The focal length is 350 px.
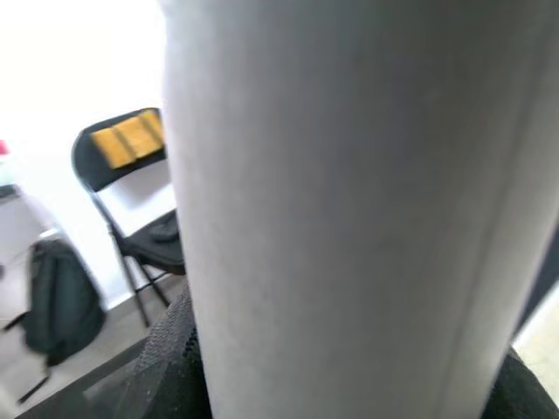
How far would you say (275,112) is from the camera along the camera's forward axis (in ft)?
0.14

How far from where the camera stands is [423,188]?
0.04 meters

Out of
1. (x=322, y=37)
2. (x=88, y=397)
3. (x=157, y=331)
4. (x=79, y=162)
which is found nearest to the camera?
(x=322, y=37)

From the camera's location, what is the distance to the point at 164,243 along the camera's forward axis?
3.103 ft

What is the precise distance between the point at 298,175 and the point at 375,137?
0.01m

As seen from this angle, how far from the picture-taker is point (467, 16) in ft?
0.12

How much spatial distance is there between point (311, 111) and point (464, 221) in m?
0.03

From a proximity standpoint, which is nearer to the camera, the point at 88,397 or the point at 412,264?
the point at 412,264

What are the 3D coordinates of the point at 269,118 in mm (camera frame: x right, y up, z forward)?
(-2, 11, 42)

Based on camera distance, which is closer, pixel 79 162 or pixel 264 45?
pixel 264 45

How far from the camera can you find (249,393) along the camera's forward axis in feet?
0.20

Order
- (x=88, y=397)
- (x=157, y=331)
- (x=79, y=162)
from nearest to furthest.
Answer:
(x=157, y=331) → (x=88, y=397) → (x=79, y=162)

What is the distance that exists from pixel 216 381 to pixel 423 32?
0.06 meters

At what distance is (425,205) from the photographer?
0.04m

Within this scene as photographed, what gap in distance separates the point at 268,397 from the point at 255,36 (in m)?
0.06

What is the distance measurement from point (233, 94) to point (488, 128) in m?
0.03

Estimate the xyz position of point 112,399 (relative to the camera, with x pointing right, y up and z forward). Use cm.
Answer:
(-11.0, -12.4, 22.6)

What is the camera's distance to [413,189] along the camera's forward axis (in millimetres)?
44

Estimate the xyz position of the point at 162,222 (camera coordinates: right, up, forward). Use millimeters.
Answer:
(-360, -46, 1050)

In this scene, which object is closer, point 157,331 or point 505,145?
point 505,145

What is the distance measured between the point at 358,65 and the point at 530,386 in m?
0.07

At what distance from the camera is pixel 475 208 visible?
1.80 inches

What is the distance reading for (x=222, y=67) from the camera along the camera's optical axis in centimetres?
4.2
